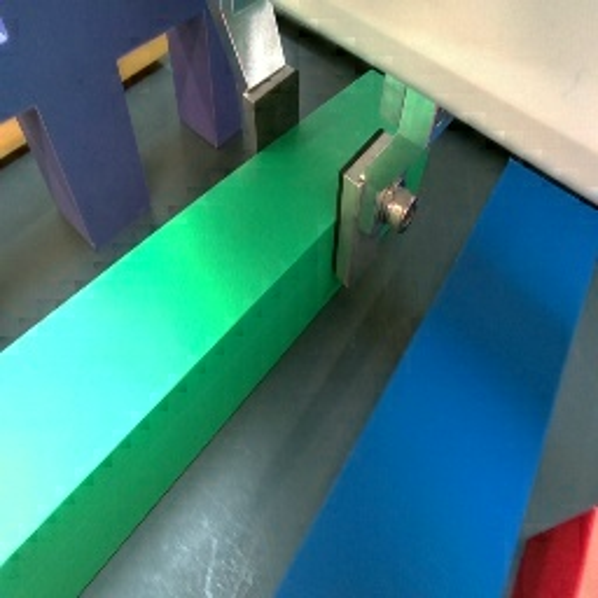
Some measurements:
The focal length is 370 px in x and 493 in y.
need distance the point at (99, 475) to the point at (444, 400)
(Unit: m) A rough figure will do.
Straight line: 0.09 metres.
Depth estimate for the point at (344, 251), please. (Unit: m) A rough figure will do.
Looks like 0.13 metres.
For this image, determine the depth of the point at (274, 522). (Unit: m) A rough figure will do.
The depth is 0.11 metres.
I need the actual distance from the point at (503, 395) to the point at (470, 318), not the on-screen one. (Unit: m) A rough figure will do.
0.02 metres or so.
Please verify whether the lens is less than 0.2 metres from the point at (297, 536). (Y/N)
Y.
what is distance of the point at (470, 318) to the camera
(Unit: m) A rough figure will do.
Looks like 0.11 metres.
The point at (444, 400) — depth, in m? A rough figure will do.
0.09 metres, roughly.
